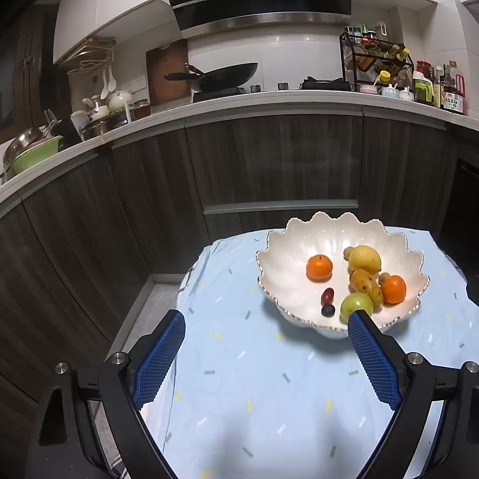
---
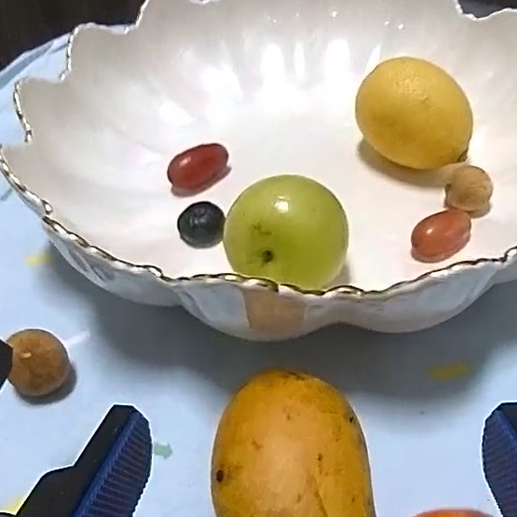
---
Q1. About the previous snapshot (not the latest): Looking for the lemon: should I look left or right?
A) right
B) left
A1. A)

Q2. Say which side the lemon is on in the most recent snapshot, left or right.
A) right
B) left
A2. A)

